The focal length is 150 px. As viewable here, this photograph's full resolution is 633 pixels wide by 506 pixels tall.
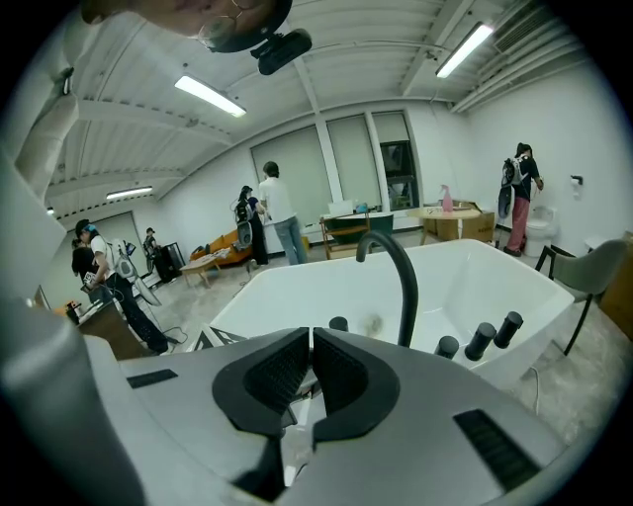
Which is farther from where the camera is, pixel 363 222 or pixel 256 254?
pixel 256 254

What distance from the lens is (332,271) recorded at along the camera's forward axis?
911mm

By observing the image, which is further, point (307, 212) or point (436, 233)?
point (307, 212)

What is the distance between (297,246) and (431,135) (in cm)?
338.8

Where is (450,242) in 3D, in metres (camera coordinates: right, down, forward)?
(0.857, -0.071, 0.753)

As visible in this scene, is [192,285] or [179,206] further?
[179,206]

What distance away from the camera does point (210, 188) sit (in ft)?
10.147

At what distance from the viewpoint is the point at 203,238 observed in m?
3.610

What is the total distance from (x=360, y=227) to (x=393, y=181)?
160.6cm

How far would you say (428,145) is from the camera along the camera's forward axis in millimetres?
2130

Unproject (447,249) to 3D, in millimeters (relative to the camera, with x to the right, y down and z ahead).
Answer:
(812, -26, 739)

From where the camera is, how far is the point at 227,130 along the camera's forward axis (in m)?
2.217

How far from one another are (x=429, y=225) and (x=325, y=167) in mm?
2304

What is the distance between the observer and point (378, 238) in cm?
25.3

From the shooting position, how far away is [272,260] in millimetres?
3095

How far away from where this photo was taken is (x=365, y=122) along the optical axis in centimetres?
231.8

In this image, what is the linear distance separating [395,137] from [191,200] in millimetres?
5099

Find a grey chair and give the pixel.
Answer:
[593,266]
